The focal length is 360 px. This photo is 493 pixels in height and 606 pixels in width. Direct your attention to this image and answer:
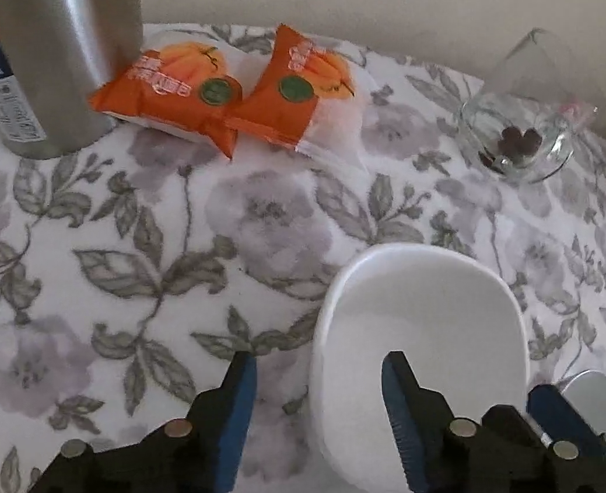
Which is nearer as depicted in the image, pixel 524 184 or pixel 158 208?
pixel 158 208

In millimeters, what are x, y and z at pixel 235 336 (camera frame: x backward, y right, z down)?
(-183, -36, 47)

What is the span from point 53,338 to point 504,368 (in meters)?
0.241

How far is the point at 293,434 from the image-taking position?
0.559 ft

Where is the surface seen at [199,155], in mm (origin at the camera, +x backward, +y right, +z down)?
(-215, -66, -58)

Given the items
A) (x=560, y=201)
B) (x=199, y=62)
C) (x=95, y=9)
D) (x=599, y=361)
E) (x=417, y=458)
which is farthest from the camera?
(x=560, y=201)

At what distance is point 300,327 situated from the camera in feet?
0.628

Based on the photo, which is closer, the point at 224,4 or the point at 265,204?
the point at 265,204

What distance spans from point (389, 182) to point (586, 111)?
0.518 ft

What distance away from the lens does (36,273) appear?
168 mm

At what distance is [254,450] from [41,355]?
0.428ft

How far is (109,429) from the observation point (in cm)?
15.0

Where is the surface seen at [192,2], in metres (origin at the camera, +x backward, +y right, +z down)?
(-0.263, -0.103, -0.226)

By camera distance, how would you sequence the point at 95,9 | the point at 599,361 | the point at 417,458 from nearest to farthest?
the point at 417,458 < the point at 95,9 < the point at 599,361

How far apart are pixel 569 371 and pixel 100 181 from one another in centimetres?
37.3

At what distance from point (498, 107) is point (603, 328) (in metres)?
0.228

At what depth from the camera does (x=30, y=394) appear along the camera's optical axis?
0.472ft

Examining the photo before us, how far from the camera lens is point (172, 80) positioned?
186mm

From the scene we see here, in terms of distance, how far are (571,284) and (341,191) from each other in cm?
22.3

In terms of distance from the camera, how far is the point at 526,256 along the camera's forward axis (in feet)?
0.805

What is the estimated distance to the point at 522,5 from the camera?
253 mm

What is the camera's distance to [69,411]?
0.147m
